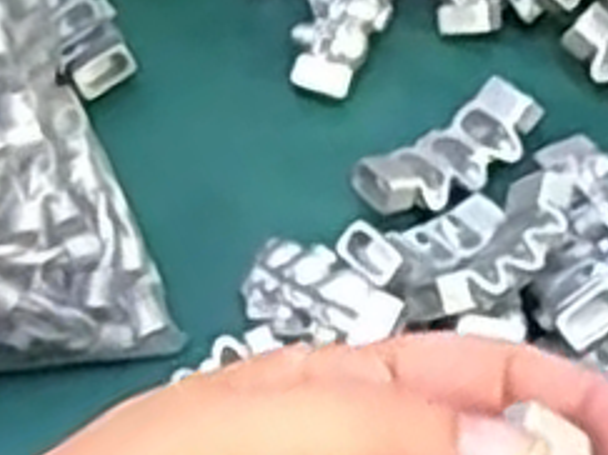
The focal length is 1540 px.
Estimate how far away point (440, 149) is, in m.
0.36
